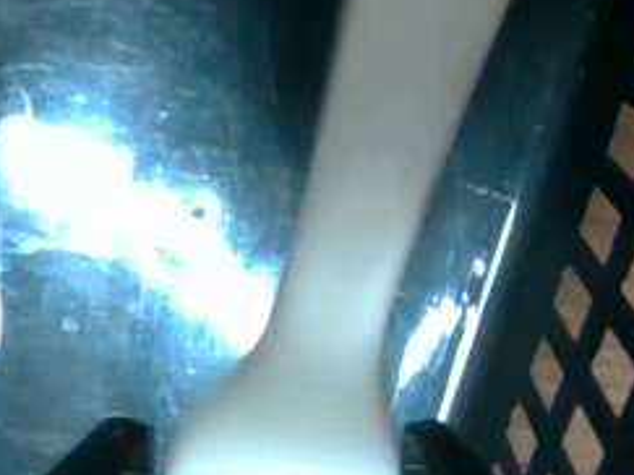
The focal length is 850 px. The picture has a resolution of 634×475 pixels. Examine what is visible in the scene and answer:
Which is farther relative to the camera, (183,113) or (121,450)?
(183,113)

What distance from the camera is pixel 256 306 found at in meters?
0.141

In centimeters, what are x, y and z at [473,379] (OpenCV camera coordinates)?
(2.6, 2.4, 14.8)

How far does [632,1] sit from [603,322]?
4.2cm

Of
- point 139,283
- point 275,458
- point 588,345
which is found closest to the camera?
point 275,458

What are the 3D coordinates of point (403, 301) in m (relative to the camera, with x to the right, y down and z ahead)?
(0.014, 0.010, 0.142)

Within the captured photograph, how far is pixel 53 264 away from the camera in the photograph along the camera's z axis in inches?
5.47

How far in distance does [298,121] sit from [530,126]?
3.5 cm

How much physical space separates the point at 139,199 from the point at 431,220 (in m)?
0.046

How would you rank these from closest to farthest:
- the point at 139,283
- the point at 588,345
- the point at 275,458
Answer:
the point at 275,458 < the point at 588,345 < the point at 139,283

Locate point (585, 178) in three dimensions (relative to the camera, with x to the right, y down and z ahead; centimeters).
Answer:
(3.7, -0.8, 12.0)

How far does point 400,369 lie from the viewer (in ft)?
0.483

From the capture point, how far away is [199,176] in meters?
0.131

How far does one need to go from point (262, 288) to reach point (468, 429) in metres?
0.044

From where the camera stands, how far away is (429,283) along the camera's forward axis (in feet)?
0.459

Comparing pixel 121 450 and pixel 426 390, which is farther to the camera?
pixel 426 390

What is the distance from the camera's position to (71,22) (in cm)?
12.0

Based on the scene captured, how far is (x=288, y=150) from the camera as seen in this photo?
129mm

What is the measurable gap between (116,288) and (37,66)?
0.039 meters

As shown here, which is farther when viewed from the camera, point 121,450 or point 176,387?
point 176,387

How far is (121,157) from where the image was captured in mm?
130

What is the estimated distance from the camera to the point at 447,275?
5.48 inches

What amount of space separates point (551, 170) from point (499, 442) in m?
0.044
